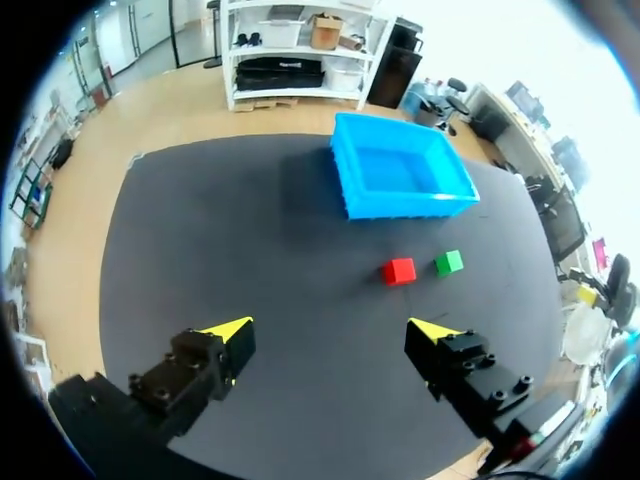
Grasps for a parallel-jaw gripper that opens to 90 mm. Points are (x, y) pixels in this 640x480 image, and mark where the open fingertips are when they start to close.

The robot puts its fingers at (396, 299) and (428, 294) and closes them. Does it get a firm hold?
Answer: No

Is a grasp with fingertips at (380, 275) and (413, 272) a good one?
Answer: Yes

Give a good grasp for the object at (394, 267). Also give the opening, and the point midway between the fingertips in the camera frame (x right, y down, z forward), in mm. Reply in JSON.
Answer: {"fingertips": [[374, 269], [418, 277]], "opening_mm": 69, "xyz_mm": [93, 39, 274]}

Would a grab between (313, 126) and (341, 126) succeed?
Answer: No

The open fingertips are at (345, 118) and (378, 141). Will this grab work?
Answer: Yes

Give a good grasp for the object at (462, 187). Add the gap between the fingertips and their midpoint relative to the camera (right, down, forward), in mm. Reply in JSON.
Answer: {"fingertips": [[332, 177], [364, 175]], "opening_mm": 48, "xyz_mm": [26, -93, 278]}

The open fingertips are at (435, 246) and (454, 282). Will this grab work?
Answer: Yes

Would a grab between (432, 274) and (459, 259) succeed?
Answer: Yes

